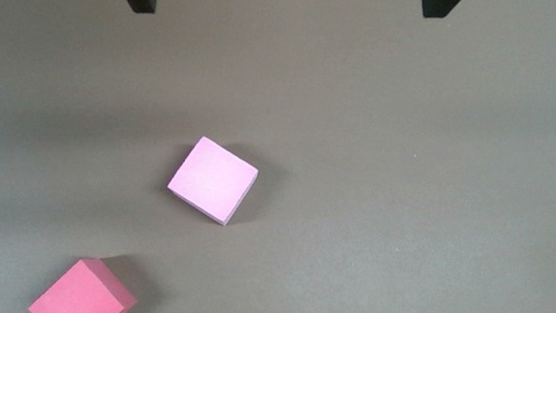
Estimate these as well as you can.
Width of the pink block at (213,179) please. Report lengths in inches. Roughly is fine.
3
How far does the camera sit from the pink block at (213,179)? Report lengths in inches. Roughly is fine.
17
